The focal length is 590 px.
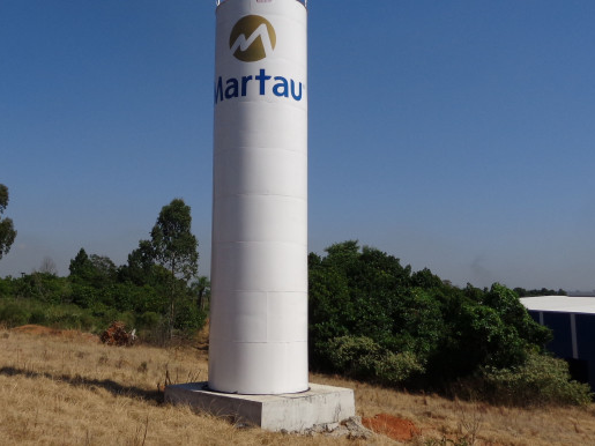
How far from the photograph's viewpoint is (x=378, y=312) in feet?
98.2

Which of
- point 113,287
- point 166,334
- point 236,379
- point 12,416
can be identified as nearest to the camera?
point 12,416

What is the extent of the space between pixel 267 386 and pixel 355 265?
21017 millimetres

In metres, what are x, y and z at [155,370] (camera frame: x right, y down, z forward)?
(-5.38, 5.58, 21.74)

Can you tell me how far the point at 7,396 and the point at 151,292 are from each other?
37812mm

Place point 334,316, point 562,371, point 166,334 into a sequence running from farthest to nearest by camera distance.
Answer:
1. point 166,334
2. point 334,316
3. point 562,371

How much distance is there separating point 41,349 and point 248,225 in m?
15.8

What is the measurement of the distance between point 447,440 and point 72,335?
25.4m

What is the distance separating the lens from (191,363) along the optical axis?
86.7ft

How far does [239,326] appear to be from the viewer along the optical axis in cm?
1378

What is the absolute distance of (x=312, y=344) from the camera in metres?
30.3

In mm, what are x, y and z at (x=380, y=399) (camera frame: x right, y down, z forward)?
(2950, 6331, 21451)

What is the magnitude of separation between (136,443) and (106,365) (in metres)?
12.5

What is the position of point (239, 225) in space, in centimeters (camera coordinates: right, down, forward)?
(-139, 7, 1397)

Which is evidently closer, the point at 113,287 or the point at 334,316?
the point at 334,316

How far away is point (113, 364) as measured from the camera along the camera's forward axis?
2196 cm

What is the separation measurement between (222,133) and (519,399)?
16.6 m

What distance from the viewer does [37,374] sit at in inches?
665

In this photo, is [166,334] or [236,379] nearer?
[236,379]

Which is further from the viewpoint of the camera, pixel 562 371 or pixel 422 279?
pixel 422 279

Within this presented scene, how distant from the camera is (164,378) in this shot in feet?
64.2

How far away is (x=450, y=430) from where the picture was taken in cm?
1607

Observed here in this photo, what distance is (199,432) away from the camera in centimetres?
1136
